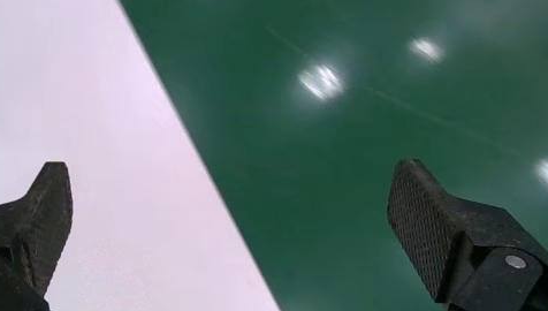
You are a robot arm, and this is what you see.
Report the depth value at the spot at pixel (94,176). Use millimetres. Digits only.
563
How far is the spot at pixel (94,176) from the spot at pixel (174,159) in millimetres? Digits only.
103
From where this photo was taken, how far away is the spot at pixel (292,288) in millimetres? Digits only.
616
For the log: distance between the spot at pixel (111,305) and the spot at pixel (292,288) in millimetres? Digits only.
221
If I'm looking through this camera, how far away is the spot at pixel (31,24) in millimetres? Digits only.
606
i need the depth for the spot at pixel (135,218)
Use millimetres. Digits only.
565
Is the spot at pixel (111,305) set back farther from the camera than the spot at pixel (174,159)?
no
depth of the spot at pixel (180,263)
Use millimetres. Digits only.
558
